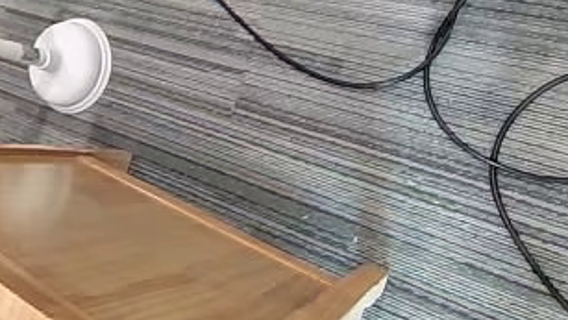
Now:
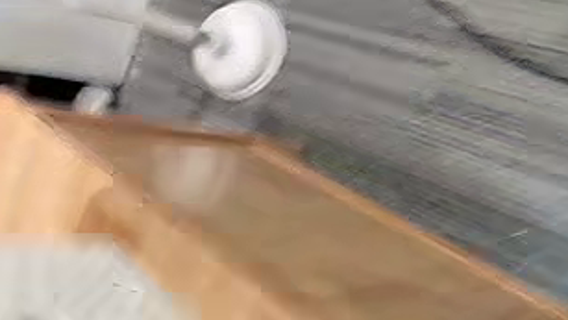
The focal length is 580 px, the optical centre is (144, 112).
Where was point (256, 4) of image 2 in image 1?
[83, 21]
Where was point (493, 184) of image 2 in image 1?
[285, 174]
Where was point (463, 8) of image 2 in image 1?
[257, 21]
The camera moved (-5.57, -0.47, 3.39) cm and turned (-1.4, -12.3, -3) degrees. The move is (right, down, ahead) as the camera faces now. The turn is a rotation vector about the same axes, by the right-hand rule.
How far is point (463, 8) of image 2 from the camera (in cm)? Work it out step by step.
Match in image 1: (257, 21)
Lens distortion: small
With the camera's turn undone = (257, 21) rotated by (1.4, 12.3, 3) degrees = (400, 9)
Parallax in x = 400 - 463 = -63 px
Pixels from centre = 400 - 144 = 256 px
Depth = (focal length × move right - pixels from centre × move ahead) / parallax = (580 × (-5.57) - 256 × 3.39) / (-63) = (-3230.6 - 867.84) / (-63) = -4098.44 / (-63) = 65.1 cm
